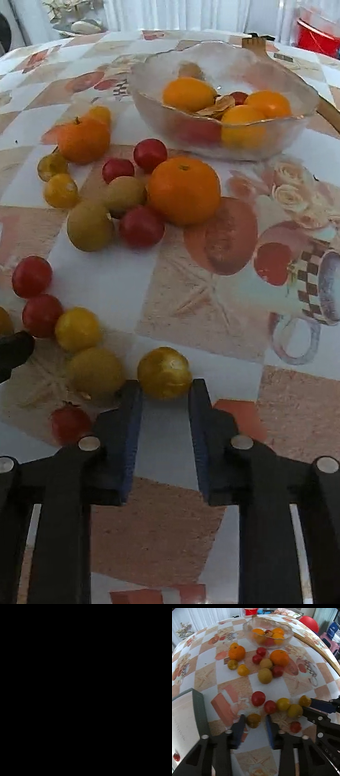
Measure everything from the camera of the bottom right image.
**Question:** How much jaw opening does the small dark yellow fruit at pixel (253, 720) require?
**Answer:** Around 0.021 m, I'd say.

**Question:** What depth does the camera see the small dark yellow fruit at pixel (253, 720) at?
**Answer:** I'd say 0.110 m.

